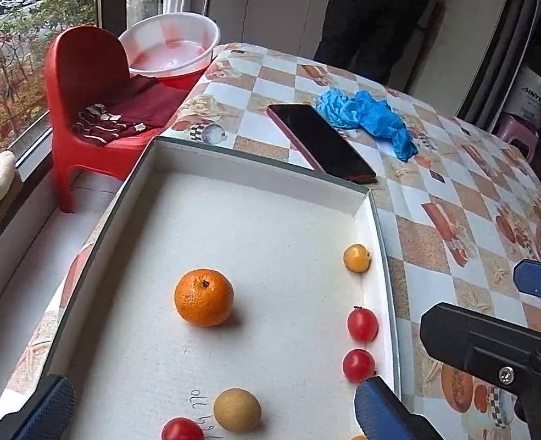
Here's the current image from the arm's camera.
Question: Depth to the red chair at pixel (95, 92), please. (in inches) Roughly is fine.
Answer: 32

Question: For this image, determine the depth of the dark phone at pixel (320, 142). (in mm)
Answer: 409

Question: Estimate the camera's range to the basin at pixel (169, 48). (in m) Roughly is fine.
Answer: 1.22

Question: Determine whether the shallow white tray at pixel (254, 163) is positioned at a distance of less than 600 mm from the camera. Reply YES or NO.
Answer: YES

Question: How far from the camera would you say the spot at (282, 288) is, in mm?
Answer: 251

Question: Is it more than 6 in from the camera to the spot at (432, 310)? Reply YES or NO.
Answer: NO

